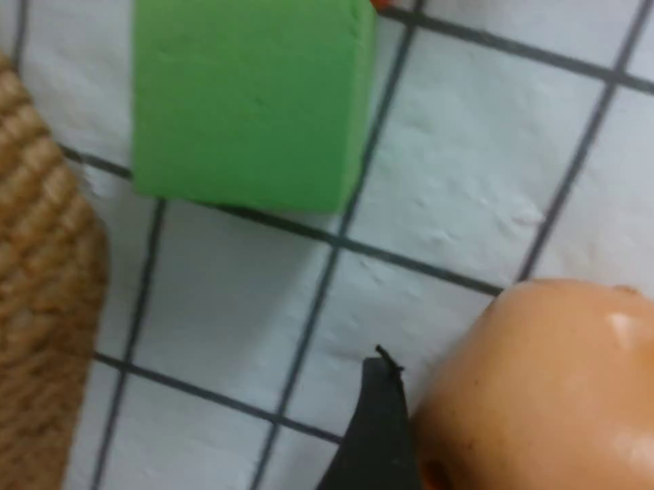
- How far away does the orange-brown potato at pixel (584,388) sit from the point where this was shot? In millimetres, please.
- I'd say 96 millimetres.
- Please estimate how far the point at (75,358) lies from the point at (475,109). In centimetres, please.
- The distance is about 10.2 centimetres.
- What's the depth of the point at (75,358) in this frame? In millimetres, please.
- Around 139 millimetres.
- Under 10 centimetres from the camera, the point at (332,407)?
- No.
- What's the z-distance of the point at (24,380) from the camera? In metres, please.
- Approximately 0.125 metres.
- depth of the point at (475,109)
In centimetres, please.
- Looks like 11.9 centimetres.
